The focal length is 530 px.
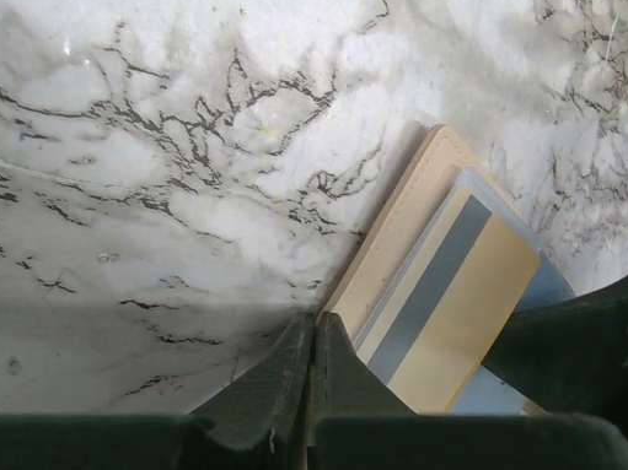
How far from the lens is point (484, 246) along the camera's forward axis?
17.9 centimetres

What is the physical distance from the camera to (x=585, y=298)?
0.660 ft

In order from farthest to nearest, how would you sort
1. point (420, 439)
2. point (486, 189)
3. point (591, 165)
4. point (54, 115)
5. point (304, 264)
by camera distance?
point (591, 165) > point (486, 189) > point (304, 264) > point (54, 115) > point (420, 439)

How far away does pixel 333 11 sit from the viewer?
5.11 inches

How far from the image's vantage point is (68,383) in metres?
0.11

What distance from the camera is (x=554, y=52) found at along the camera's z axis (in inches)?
7.79

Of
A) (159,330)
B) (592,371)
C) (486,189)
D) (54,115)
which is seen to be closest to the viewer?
(54,115)

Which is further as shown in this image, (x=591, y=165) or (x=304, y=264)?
(x=591, y=165)

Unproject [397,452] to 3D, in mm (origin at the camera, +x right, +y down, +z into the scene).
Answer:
(5, 13, 32)

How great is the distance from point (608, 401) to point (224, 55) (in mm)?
197

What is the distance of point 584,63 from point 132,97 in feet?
0.62

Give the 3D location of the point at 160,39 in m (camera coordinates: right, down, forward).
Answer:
(-0.030, -0.038, 0.106)

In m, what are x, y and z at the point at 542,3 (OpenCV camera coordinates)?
(0.080, -0.081, 0.184)

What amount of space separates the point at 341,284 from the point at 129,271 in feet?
0.20

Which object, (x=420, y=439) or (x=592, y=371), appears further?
(x=592, y=371)

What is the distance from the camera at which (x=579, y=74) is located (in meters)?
0.21

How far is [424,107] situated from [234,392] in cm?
10.7

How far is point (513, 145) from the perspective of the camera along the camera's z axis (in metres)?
0.20

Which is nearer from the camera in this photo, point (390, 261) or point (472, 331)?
point (390, 261)

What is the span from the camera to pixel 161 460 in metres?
0.03

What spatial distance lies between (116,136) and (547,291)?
181 mm

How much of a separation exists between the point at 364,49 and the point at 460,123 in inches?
1.98

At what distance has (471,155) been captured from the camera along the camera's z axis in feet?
0.56
